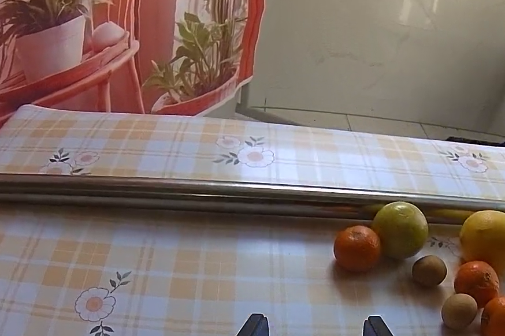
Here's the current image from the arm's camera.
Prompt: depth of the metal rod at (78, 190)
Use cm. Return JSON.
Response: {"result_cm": 33.8}

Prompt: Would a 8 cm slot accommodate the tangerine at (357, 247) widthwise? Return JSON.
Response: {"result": true}

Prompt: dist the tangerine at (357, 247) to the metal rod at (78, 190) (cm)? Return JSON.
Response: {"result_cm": 24.4}

